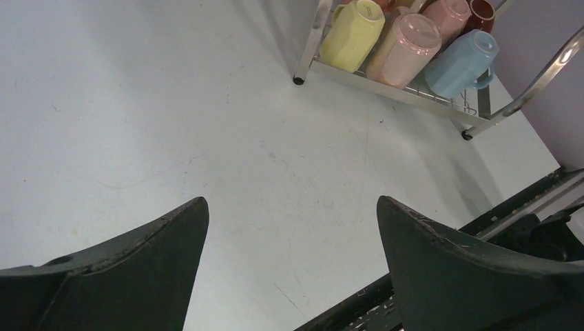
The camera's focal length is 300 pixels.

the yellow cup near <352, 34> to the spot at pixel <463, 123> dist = 34.5 centimetres.
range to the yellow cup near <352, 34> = 47.3 centimetres.
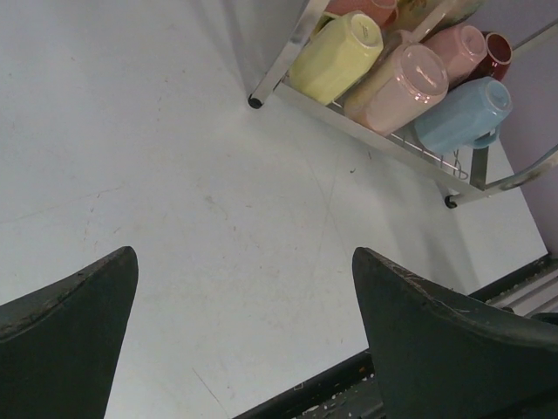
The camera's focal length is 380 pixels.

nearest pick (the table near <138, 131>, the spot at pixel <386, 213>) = The table near <138, 131>.
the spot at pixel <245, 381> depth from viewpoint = 46.3 centimetres.
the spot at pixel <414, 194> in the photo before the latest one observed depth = 56.1 centimetres.
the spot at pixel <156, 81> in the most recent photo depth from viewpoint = 50.2 centimetres.
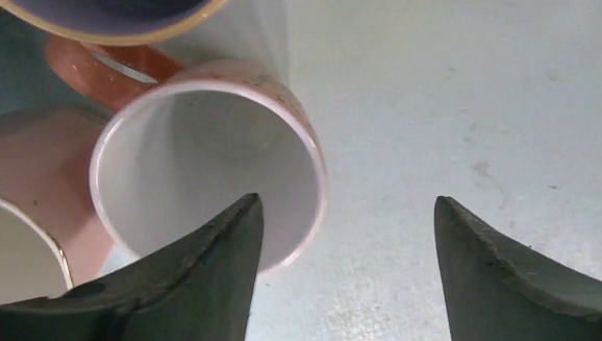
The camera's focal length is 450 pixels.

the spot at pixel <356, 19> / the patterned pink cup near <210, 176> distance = 11.6 centimetres.
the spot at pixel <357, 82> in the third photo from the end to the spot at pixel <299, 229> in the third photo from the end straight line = 28.8 centimetres.
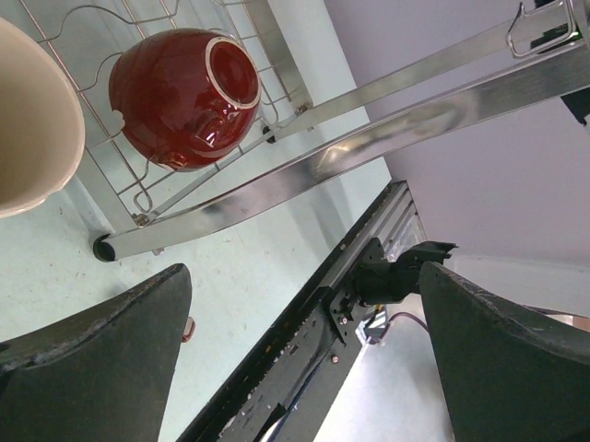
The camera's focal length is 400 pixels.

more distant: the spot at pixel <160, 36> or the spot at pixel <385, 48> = The spot at pixel <385, 48>.
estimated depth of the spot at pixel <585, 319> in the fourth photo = 43.8 centimetres.
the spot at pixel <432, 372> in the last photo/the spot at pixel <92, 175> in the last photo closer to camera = The spot at pixel <92, 175> in the last photo.
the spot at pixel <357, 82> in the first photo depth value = 55.0 centimetres.
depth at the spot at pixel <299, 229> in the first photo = 49.2 centimetres.
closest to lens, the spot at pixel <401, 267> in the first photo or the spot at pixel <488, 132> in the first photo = The spot at pixel <401, 267> in the first photo.
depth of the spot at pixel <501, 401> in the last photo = 8.4 centimetres.
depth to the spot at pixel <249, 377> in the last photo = 44.0 centimetres.
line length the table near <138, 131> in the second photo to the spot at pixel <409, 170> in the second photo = 44.1 centimetres.
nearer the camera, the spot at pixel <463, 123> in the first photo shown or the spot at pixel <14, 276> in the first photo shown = The spot at pixel <14, 276> in the first photo shown.
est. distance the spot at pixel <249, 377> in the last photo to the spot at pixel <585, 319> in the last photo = 38.9 centimetres.
